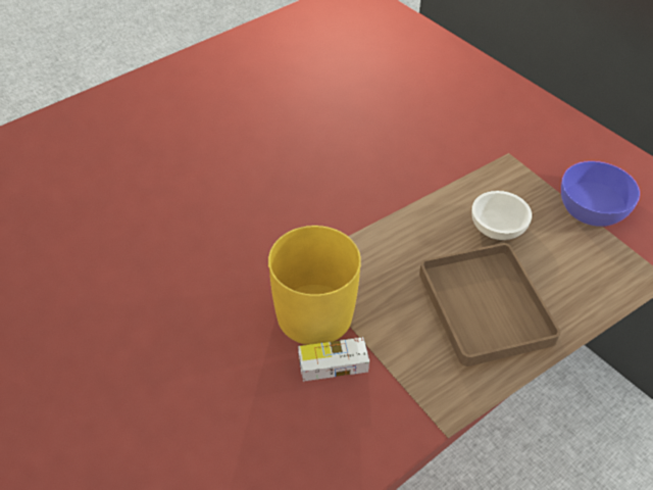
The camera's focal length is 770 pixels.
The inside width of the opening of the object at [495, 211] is 7 cm.
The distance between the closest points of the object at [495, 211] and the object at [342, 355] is 25 cm.
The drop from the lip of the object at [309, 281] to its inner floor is 11 cm.
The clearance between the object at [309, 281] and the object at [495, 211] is 21 cm.
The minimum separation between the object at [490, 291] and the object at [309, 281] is 10 cm.
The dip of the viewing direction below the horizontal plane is 48°.
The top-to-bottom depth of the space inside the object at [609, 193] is 3 cm.
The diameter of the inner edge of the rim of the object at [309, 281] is 11 cm.
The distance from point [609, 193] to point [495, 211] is 18 cm.
